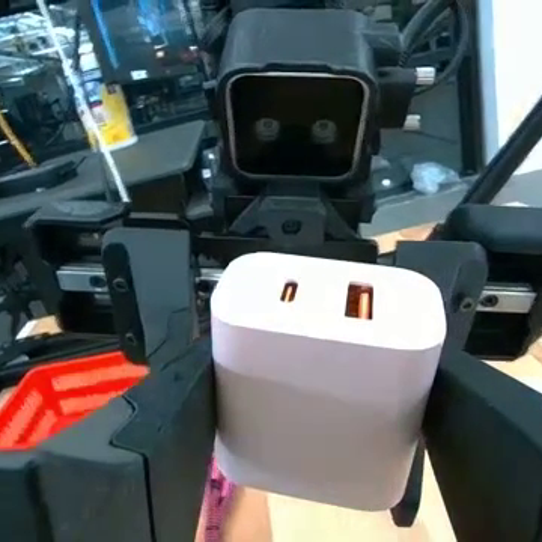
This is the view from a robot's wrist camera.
I'm curious how wide the white plug is. I need it in mm.

39

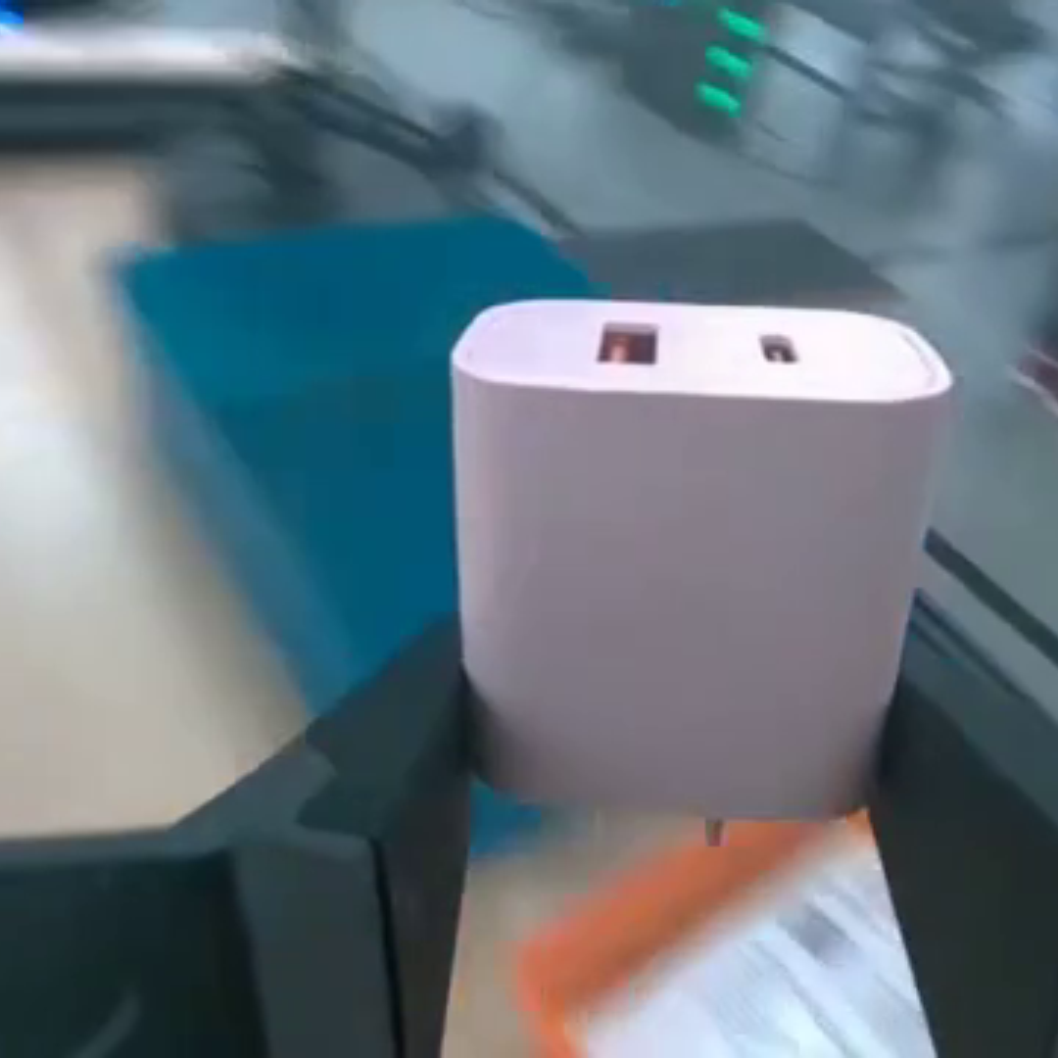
I'm curious how wide the white charger block at pixel (700,439) is. I need it in mm.

39

